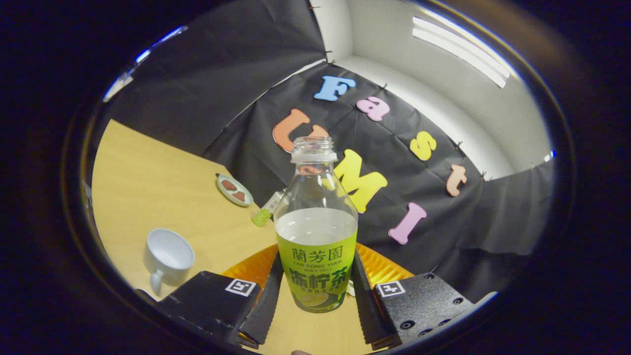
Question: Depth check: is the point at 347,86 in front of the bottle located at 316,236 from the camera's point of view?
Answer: nope

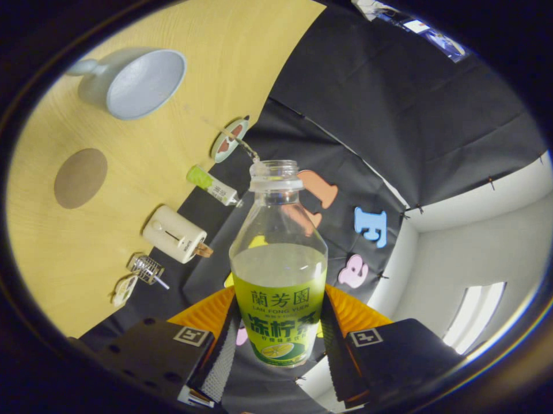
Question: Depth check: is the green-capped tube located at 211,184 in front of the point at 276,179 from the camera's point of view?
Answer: nope

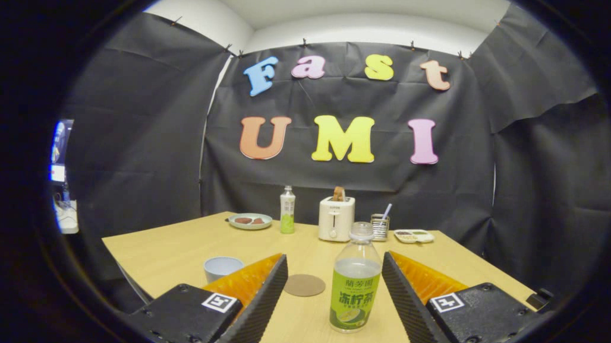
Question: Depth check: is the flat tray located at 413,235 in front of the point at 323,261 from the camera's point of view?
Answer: nope

